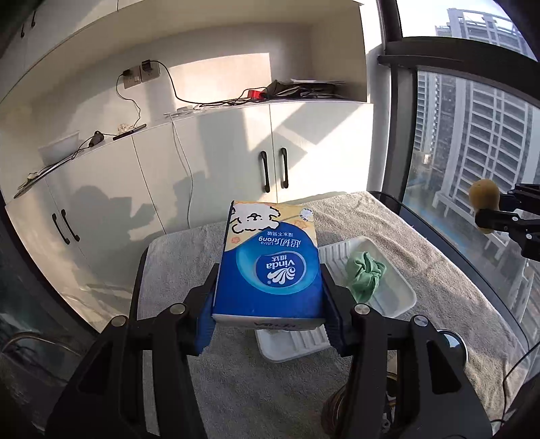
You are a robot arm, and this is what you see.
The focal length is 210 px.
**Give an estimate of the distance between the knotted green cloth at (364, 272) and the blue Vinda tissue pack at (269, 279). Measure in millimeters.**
288mm.

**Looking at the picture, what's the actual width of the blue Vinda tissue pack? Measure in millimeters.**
48mm.

